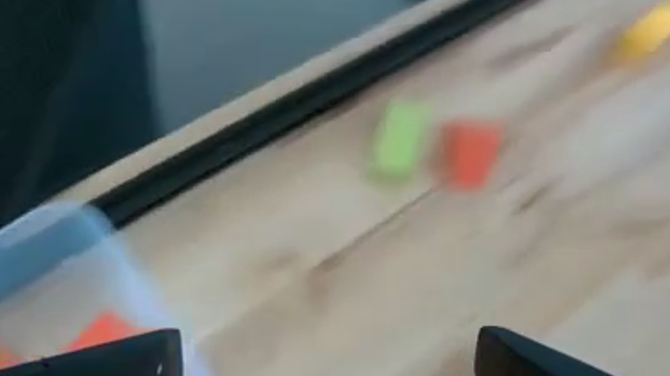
distance, fingertips to the green block seen at (403, 128): 13.3 inches.
